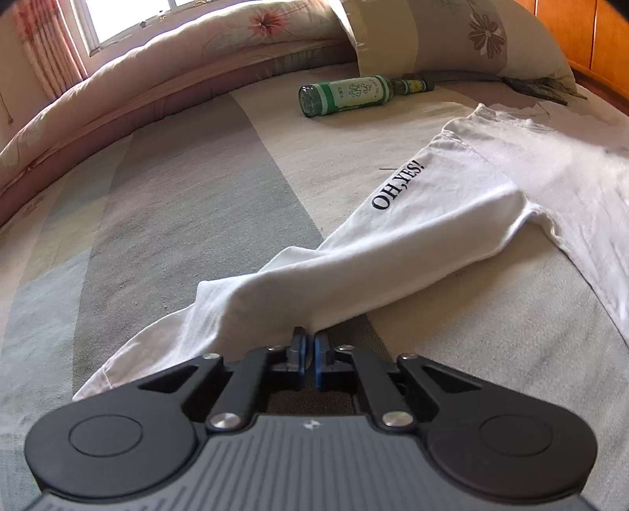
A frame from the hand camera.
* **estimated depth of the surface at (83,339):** 19.5 centimeters
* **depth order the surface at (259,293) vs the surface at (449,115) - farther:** the surface at (449,115)
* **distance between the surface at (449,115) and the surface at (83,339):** 50.8 centimeters
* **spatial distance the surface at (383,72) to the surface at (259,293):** 45.8 centimeters
